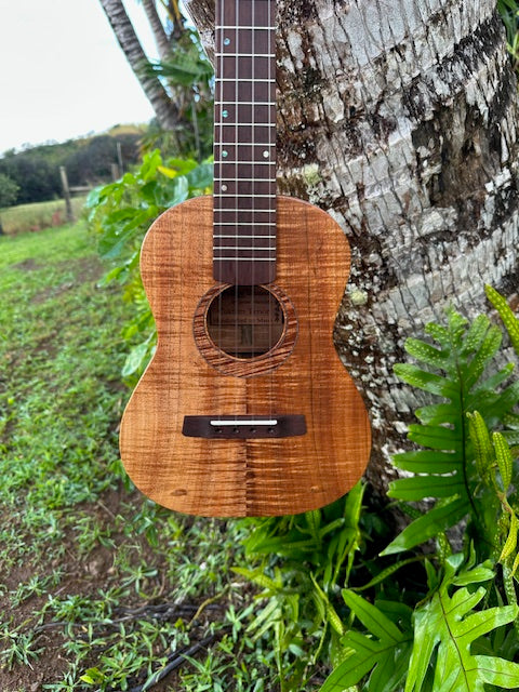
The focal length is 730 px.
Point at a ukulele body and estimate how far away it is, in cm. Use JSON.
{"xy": [245, 378], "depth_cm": 66.3}
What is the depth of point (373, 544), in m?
0.907
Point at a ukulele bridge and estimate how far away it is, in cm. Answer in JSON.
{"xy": [243, 426], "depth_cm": 66.3}
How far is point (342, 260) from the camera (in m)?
0.658
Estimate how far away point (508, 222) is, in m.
0.761
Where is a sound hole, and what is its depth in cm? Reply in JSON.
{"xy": [245, 321], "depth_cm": 69.6}
